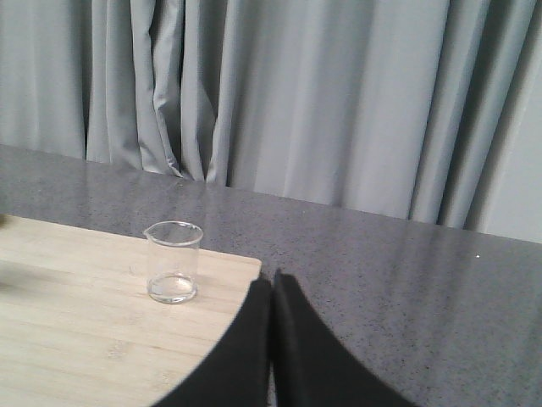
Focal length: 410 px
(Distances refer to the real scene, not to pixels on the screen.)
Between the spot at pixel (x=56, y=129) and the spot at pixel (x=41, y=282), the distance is 21 inches.
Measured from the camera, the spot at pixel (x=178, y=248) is 14 inches away.
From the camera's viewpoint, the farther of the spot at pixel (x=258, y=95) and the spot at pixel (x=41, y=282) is the spot at pixel (x=258, y=95).
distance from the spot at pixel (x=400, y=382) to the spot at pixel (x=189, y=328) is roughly 7 inches
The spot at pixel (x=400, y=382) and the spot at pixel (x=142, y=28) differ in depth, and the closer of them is the spot at pixel (x=400, y=382).
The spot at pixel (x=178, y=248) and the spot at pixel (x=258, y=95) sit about 19 inches from each other.
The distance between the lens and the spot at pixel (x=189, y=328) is 14 inches.
